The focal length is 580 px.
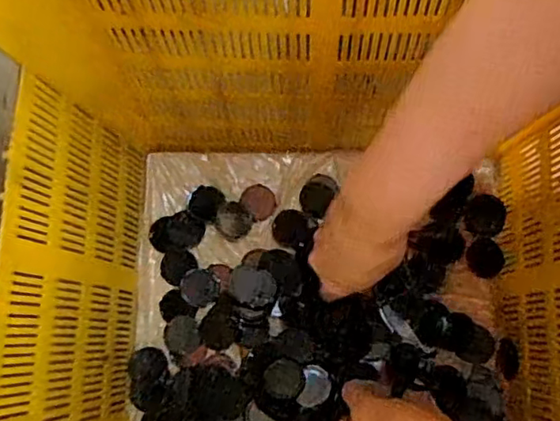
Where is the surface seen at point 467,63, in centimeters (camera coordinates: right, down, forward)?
(9.7, -7.6, 29.9)

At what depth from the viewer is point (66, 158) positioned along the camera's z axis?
1.449ft

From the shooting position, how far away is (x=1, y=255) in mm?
371

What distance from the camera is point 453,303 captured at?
51.4 centimetres

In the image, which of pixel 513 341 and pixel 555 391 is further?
pixel 513 341

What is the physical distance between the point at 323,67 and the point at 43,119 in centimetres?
20.2

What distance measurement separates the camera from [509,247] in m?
0.509

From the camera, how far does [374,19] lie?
38.5cm

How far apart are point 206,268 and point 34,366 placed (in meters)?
0.187

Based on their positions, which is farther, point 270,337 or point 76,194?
point 270,337

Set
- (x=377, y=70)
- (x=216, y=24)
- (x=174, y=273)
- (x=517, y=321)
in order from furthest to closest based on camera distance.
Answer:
(x=174, y=273) > (x=517, y=321) > (x=377, y=70) > (x=216, y=24)

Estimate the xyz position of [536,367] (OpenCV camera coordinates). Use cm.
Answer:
(20.4, 12.5, 45.6)

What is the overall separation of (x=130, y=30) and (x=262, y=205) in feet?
0.686

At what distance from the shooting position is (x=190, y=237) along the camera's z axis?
555 mm

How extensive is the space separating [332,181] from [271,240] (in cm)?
8.0

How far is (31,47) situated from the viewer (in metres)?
0.386

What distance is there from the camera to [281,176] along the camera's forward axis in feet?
1.831

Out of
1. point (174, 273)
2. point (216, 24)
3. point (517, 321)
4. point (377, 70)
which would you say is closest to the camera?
point (216, 24)

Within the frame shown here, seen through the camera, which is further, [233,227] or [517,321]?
[233,227]

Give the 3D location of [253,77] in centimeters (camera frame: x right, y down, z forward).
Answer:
(-2.0, -10.4, 45.7)

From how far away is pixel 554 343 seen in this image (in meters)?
0.430

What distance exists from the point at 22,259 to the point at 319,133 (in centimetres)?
27.6

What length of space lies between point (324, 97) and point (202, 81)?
0.325 ft
